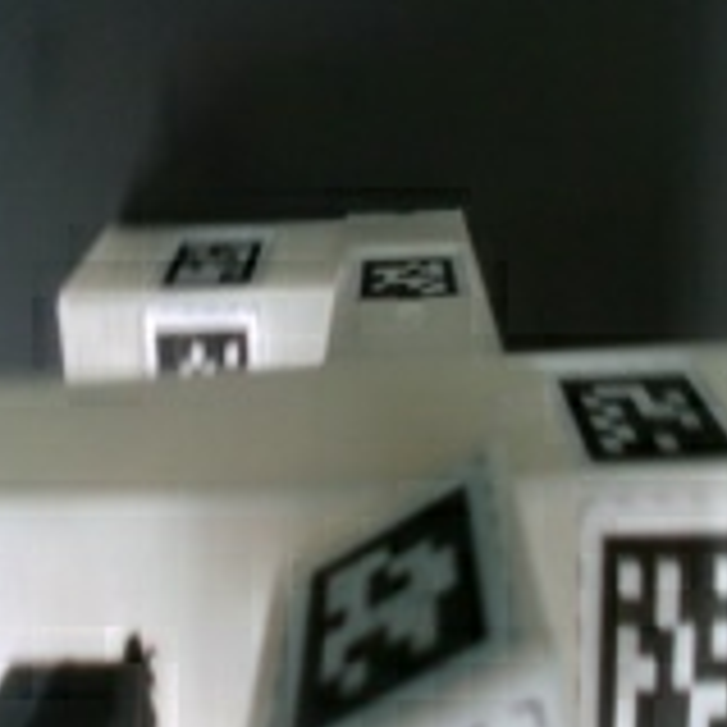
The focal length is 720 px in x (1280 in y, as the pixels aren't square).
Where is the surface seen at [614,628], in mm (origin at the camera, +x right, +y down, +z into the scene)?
(32, 19, 91)

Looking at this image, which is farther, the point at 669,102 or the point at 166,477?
the point at 669,102

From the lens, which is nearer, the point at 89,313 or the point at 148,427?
the point at 148,427

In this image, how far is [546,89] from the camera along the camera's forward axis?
0.581 feet

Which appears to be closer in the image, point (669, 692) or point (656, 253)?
point (669, 692)

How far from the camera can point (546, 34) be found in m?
0.175

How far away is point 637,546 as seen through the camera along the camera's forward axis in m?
0.090

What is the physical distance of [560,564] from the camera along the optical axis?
90mm

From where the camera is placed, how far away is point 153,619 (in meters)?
0.097

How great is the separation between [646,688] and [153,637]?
0.211 ft

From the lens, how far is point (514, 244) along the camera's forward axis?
184mm

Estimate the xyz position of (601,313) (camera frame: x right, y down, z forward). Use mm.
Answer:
(62, -7, 186)

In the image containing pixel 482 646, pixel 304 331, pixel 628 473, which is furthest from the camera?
pixel 304 331

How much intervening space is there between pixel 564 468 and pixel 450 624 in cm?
2.8

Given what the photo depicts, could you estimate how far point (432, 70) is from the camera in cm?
17.8

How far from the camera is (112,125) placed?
0.183 metres

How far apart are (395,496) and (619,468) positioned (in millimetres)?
29

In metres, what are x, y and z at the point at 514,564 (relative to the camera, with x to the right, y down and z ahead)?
(0.015, 0.012, 0.073)

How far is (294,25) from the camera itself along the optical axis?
0.177 metres

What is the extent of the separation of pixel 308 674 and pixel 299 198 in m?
0.117

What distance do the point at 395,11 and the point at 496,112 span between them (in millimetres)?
29

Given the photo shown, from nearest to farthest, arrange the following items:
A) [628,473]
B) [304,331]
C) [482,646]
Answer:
[482,646], [628,473], [304,331]
